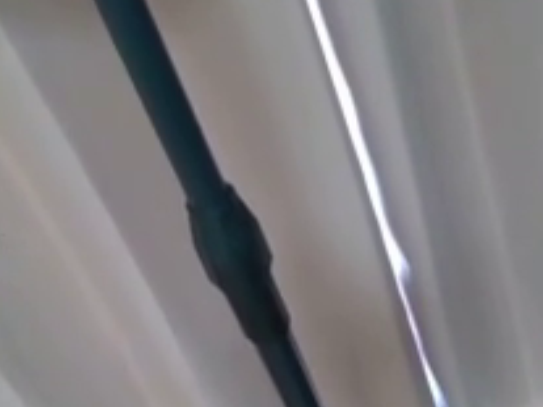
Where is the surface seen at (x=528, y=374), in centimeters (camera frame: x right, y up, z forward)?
(27.1, -18.2, 90.1)

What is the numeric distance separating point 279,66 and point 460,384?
16.80 inches

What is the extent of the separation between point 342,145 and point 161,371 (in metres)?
0.291

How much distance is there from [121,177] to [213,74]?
0.364 ft

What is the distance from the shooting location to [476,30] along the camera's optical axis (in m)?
0.641

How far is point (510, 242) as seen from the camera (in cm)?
77.2

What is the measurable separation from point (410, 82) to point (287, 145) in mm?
105

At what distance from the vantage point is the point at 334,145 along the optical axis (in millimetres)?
684

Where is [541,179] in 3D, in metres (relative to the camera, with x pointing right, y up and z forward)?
(0.228, 0.018, 0.736)

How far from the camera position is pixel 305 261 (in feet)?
2.491

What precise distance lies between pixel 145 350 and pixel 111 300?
0.249 ft

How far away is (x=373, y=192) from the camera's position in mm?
714

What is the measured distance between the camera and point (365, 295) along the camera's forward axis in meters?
0.789

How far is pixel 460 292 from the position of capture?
2.640 feet

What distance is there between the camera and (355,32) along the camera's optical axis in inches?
24.64

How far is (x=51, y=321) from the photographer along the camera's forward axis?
746mm

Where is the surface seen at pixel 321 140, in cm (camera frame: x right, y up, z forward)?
(3.8, 4.8, 68.3)

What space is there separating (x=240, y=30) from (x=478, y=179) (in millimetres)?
250
